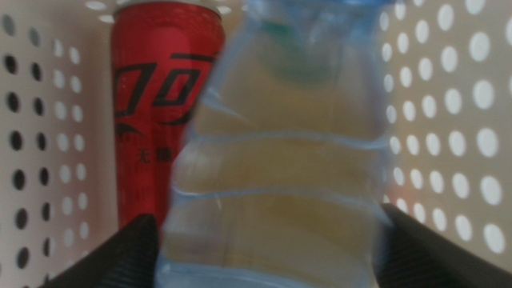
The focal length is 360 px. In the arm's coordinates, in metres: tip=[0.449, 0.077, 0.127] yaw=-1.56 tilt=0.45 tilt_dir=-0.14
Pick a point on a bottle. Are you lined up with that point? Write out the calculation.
Bottle: pixel (272, 184)
Going straight down, the gripper lands at: (258, 218)
Error right in the image ≈ 0.010 m
Error up in the image ≈ 0.015 m
Image right, in the arm's axes = (cos(yaw), sin(yaw)) = (cos(-1.56), sin(-1.56)) = (0.011, -1.000)
Image up, in the arm's axes = (-sin(yaw), cos(yaw)) = (1.000, 0.011)
Move = error right * image right + error up * image up = 0.010 * (0.011, -1.000) + 0.015 * (1.000, 0.011) = (0.015, -0.010) m
Target = tip + move = (0.449, 0.077) + (0.015, -0.010) = (0.464, 0.067) m
Distance to move = sqrt(0.015^2 + (-0.010)^2) = 0.018 m
Lined up (within 0.02 m)? 0.018 < 0.02, so yes
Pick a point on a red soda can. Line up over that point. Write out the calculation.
Red soda can: pixel (160, 104)
Going straight down, the gripper lands at: (258, 218)
Error right in the image ≈ -0.047 m
Error up in the image ≈ 0.059 m
Image right, in the arm's axes = (cos(yaw), sin(yaw)) = (cos(-1.56), sin(-1.56)) = (0.011, -1.000)
Image up, in the arm's axes = (-sin(yaw), cos(yaw)) = (1.000, 0.011)
Move = error right * image right + error up * image up = -0.047 * (0.011, -1.000) + 0.059 * (1.000, 0.011) = (0.058, 0.048) m
Target = tip + move = (0.449, 0.077) + (0.058, 0.048) = (0.507, 0.125) m
Distance to move = sqrt(0.058^2 + 0.048^2) = 0.075 m
Lined up before moving (within 0.02 m)? 0.075 >= 0.02, so no
